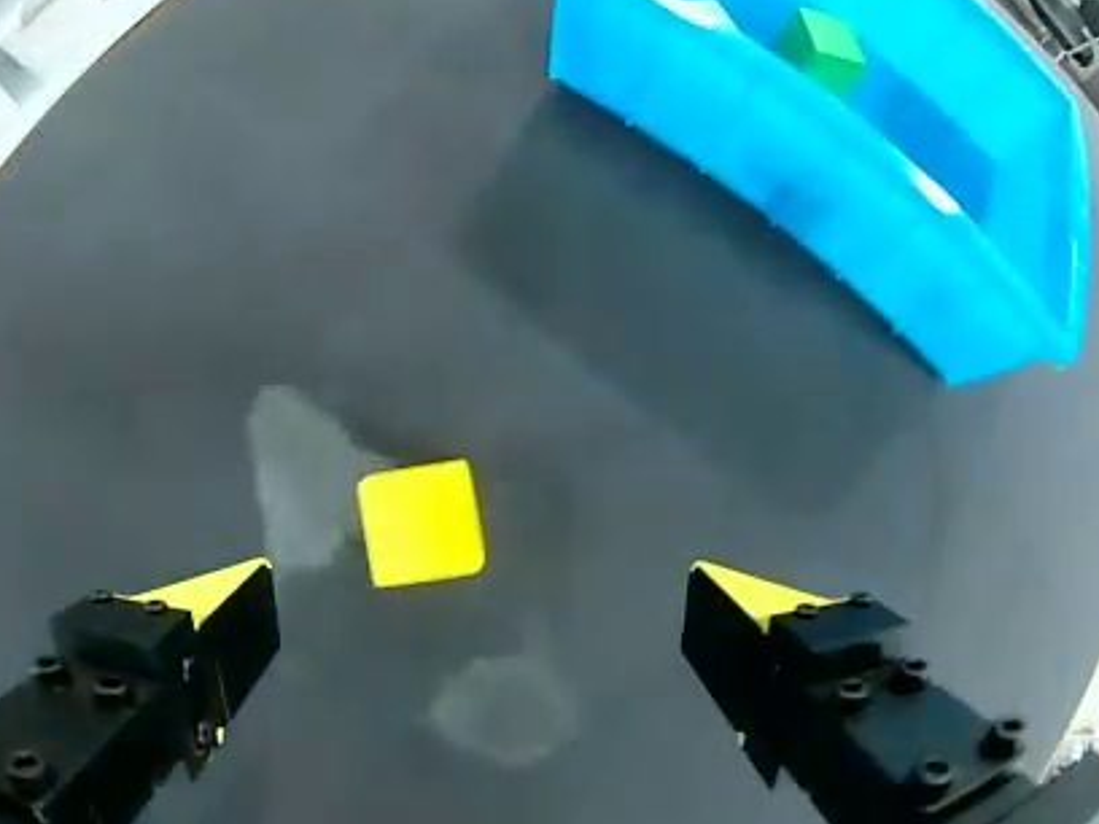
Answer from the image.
How broad is the lone yellow cube? Round it. Width-wise, the lone yellow cube comes in at 0.03 meters.
Depth of the lone yellow cube from the viewer? Round it. In this image, the depth of the lone yellow cube is roughly 0.15 meters.
